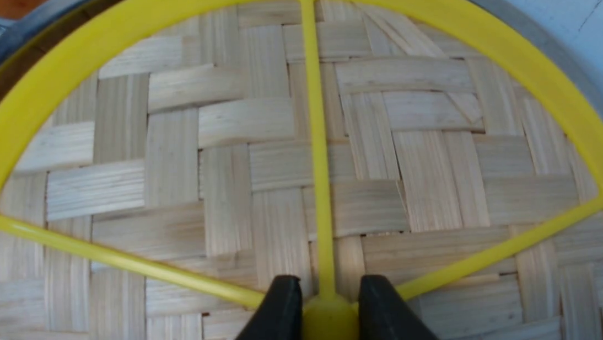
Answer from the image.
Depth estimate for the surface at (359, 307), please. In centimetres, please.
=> Roughly 11.0 centimetres.
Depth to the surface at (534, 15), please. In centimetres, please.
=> 17.8 centimetres, roughly.
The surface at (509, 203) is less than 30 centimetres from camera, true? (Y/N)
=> Y
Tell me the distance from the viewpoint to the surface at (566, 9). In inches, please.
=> That's 6.8 inches.
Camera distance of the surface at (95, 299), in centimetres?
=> The depth is 13.0 centimetres.
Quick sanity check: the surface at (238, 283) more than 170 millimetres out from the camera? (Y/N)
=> N
